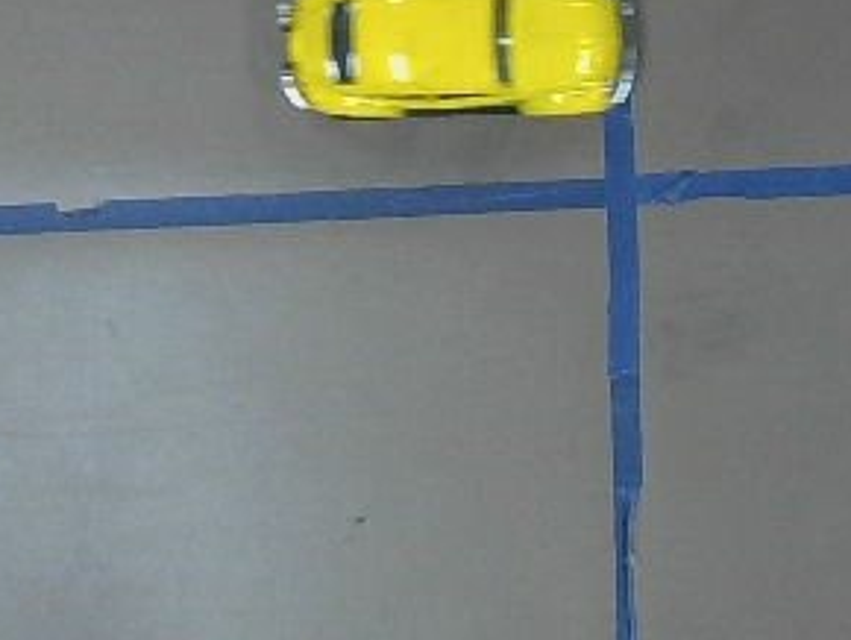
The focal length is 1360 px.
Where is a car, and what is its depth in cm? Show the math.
Position in the image: (535, 39)
Endpoints: (286, 45), (632, 39)
Size in pixels = sqrt((632 - 286)^2 + (45 - 39)^2) = 346 px
Physical size ≈ 11.3 cm
Depth = focal length * physical size / size in pixels = 1360 * 11.3 / 346 = 44.4 cm
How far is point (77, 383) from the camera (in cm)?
47.0
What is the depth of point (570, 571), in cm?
47.5
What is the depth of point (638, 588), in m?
0.475
